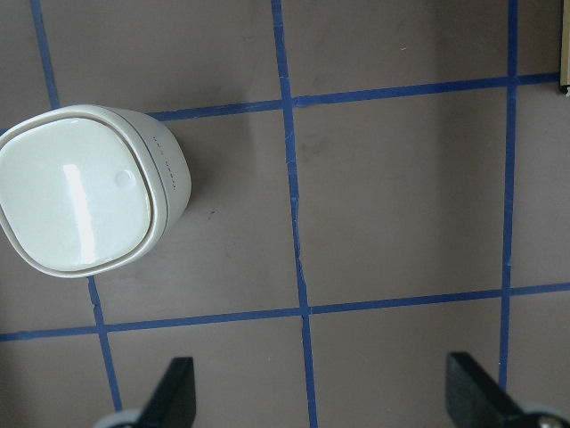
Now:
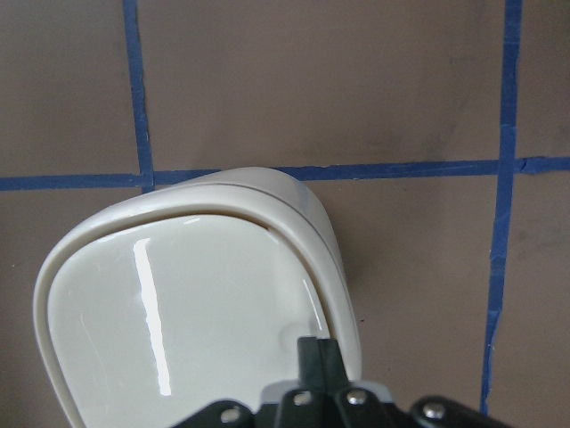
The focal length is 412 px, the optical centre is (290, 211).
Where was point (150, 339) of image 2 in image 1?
[49, 187]
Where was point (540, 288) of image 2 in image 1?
[319, 180]
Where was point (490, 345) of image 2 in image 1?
[295, 221]
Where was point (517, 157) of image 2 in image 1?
[292, 97]
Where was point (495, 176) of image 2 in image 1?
[281, 110]
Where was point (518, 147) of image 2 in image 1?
[292, 90]
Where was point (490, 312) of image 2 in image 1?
[292, 198]
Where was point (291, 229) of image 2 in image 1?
[115, 123]
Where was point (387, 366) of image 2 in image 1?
[233, 241]
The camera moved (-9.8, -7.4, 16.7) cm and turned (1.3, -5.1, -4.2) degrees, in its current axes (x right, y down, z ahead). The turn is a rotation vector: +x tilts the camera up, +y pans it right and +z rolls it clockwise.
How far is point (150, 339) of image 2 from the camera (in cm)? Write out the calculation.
In image 1: (49, 187)
Lens distortion: small
Corrected for the turn = (49, 187) rotated by (-1.3, 5.1, 4.2) degrees = (98, 182)
Parallax in y = 182 − 339 = -157 px
Pixels from centre = 182 − 211 = -29 px
Depth = (focal length × move down − pixels from centre × move ahead) ÷ parallax = (412 × (-7.4) − (-29) × 16.7) ÷ (-157) = (-3048.8 − (-484.3)) ÷ (-157) = -2564.5 ÷ (-157) = 16.3 cm
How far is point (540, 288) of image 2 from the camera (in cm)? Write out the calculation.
In image 1: (319, 180)
Lens distortion: small
Corrected for the turn = (319, 180) rotated by (-1.3, 5.1, 4.2) degrees = (358, 193)
Parallax in x = 358 − 540 = -182 px
Pixels from centre = 358 − 290 = 68 px
Depth = (focal length × move right − pixels from centre × move ahead) ÷ parallax = (412 × (-9.8) − 68 × 16.7) ÷ (-182) = (-4037.6 − 1135.6) ÷ (-182) = -5173.2 ÷ (-182) = 28.4 cm
